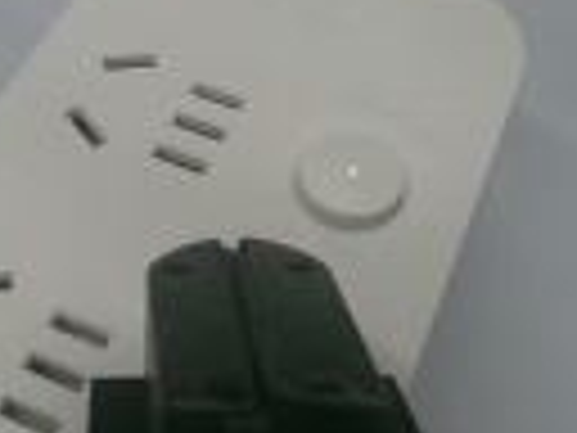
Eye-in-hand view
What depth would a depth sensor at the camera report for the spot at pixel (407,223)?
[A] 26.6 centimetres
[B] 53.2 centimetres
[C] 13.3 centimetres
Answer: C
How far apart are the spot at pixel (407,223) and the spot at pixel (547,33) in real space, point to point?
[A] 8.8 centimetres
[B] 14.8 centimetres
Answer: A
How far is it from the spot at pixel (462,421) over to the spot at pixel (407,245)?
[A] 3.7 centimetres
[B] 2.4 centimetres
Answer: A
